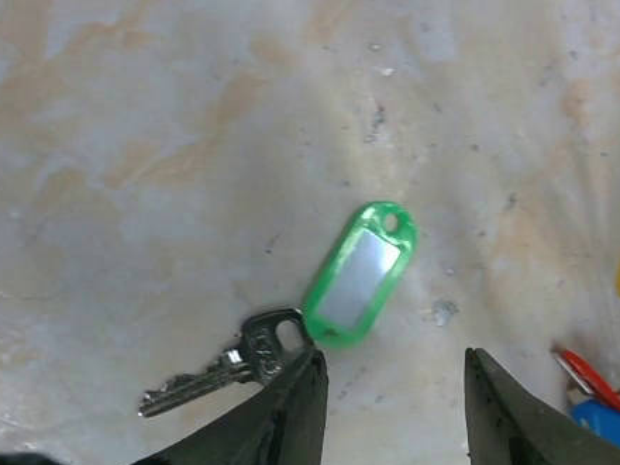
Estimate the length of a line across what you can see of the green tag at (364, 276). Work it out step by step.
Real size ≈ 2.3 cm
Edges: (330, 256), (390, 292)
Apparent size = sqrt((390 - 330)^2 + (292 - 256)^2) = 70 px
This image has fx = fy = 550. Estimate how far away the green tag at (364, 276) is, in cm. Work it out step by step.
Depth = focal length * real size / apparent size = 550 * 2.3 / 70 = 18.1 cm
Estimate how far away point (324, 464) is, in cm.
18.1
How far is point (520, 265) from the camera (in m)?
0.193
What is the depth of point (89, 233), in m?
0.141
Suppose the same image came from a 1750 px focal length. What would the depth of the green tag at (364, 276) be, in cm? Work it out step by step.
Depth = focal length * real size / apparent size = 1750 * 2.3 / 70 = 57.5 cm
